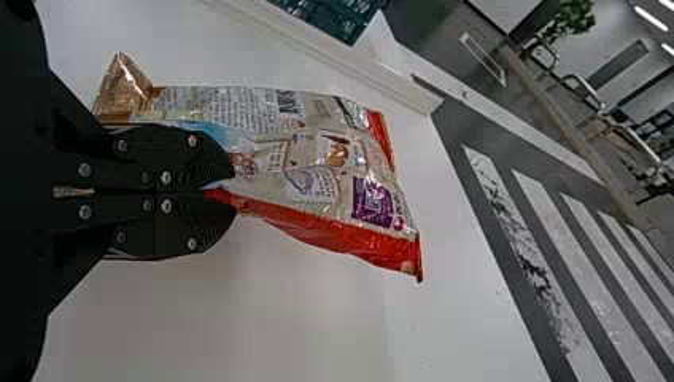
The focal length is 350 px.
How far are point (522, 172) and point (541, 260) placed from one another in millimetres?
1229

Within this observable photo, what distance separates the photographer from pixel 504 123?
4189 millimetres

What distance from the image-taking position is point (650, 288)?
11.833 feet

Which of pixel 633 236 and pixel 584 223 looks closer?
pixel 584 223

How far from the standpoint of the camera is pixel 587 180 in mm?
4983

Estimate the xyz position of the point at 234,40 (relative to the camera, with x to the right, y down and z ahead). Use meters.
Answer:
(-0.151, -0.208, 0.480)

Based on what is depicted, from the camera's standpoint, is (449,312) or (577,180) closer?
(449,312)

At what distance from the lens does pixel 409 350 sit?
32.3cm

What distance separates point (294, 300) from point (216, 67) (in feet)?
0.980

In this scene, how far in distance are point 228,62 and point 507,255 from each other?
224.3 centimetres

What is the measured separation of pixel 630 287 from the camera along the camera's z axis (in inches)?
127.83

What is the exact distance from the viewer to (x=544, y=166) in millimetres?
4033

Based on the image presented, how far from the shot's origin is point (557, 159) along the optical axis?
4.655 metres

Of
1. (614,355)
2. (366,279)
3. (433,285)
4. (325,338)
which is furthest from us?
(614,355)

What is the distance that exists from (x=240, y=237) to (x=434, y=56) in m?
4.407

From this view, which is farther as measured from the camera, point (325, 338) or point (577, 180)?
point (577, 180)

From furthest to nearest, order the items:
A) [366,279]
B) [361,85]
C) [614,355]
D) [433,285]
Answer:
[614,355] > [361,85] > [433,285] > [366,279]

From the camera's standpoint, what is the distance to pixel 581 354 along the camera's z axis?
6.653 ft

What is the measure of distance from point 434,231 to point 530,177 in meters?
3.486

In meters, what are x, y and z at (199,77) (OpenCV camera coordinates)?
(-0.165, -0.130, 0.398)

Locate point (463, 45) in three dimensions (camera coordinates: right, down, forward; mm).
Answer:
(1974, -2354, 5613)

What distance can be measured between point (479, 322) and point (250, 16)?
0.526 meters

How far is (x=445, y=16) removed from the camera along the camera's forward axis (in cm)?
629.9
